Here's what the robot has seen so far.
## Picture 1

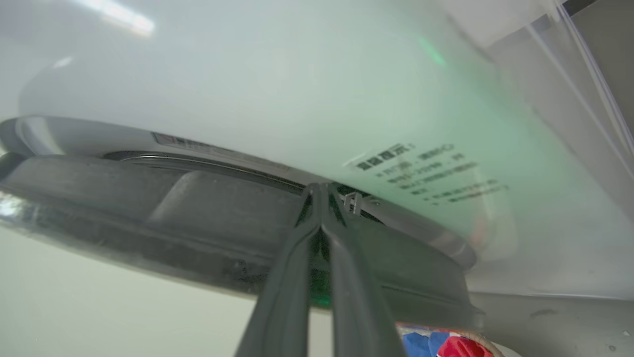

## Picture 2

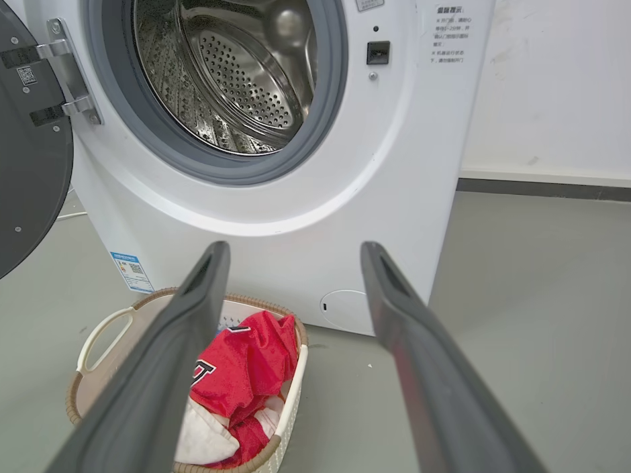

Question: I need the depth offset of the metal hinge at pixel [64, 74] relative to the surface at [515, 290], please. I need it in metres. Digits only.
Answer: -0.299

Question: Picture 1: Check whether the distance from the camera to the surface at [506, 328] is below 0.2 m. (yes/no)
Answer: no

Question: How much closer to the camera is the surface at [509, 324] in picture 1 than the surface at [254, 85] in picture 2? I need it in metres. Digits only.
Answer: 0.347

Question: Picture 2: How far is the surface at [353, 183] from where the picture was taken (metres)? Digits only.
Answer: 0.433

